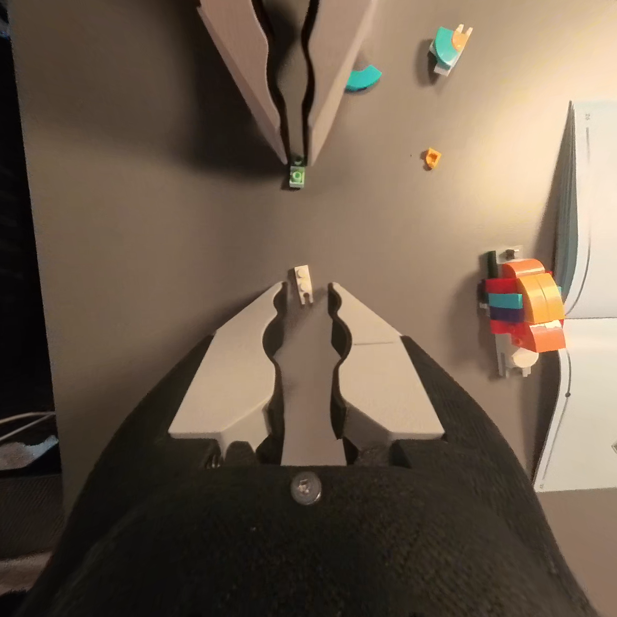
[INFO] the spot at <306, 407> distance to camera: 16.8 cm.
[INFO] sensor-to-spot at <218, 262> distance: 15.4 cm.
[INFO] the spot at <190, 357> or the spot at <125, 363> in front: The spot at <190, 357>.
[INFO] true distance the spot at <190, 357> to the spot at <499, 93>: 21.0 cm.
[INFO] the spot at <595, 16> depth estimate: 14.2 cm.
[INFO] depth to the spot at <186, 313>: 15.7 cm.
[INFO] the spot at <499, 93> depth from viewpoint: 14.6 cm.
